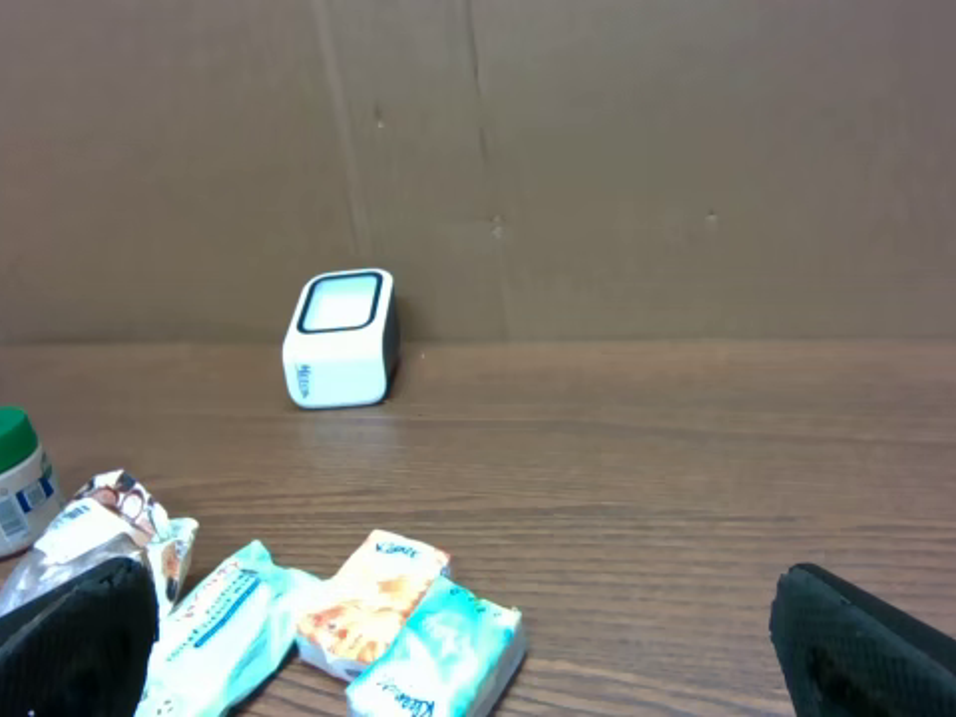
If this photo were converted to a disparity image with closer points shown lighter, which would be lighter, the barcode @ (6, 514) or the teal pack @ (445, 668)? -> The teal pack
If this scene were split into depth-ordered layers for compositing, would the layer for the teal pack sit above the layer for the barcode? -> Yes
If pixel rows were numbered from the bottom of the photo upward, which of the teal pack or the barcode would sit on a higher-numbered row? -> The barcode
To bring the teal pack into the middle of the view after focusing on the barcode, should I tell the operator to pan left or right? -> Right
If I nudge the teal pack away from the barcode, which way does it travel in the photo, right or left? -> Right
